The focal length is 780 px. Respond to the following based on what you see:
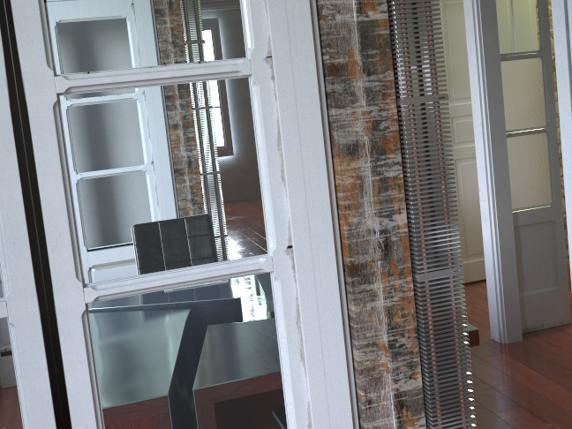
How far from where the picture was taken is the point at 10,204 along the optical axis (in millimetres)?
1569

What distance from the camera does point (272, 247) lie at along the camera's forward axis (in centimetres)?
173

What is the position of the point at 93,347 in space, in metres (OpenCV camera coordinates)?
(-0.40, 0.28, 1.66)

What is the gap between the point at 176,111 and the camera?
1645 millimetres

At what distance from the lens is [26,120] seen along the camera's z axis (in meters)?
1.55

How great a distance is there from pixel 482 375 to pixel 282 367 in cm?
249

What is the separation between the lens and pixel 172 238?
168cm

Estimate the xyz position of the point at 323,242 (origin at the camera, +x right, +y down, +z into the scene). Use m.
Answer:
(0.08, 0.06, 1.74)

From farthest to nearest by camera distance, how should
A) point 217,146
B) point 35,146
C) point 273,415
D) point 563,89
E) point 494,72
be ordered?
point 494,72
point 563,89
point 273,415
point 217,146
point 35,146

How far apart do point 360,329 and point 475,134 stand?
2785 millimetres

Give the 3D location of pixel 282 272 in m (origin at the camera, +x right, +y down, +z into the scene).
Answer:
(-0.01, 0.13, 1.73)

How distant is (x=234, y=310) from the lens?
173cm

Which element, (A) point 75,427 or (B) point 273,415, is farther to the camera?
(B) point 273,415

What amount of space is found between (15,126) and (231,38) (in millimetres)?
474

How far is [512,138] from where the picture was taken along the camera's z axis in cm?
438

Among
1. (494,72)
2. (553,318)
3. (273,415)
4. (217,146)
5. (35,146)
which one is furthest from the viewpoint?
(553,318)

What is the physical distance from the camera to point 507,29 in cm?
429

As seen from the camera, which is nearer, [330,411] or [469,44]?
[330,411]

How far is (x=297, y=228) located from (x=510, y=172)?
298cm

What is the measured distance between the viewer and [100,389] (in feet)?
5.51

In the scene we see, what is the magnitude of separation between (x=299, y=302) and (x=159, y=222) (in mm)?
355

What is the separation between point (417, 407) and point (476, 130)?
273cm

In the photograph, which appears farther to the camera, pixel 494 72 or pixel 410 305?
pixel 494 72
